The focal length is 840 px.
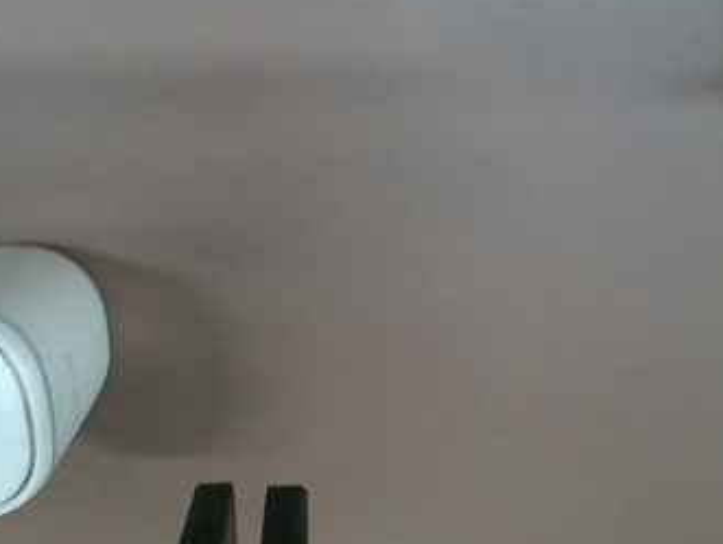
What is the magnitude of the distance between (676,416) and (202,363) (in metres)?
0.320

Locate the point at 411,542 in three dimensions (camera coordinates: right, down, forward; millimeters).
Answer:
(35, 194, 621)

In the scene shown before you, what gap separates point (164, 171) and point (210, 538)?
1.397 feet

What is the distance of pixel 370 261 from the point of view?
550 millimetres

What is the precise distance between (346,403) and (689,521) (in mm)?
251

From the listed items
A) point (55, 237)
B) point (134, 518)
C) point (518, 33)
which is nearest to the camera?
point (518, 33)

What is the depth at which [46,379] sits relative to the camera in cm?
45.5

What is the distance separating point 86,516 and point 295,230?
27.8 centimetres

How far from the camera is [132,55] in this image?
0.510 metres

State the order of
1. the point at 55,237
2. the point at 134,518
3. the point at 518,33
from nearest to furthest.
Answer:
the point at 518,33
the point at 55,237
the point at 134,518

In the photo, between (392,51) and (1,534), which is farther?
(1,534)

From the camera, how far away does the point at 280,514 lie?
167 mm

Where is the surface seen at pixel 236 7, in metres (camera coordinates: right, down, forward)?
(-0.076, -0.160, 0.498)

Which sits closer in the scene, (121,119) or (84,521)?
(121,119)

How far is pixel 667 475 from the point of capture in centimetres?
59.4

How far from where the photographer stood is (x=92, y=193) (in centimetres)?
54.1

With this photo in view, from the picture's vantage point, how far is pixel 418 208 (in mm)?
537

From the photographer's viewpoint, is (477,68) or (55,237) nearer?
(477,68)

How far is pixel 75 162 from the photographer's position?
53.4cm

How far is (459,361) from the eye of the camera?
571mm

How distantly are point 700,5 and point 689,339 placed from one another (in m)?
0.211

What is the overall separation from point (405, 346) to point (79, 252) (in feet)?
0.744

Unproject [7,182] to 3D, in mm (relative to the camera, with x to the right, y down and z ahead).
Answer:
(-234, -59, 540)
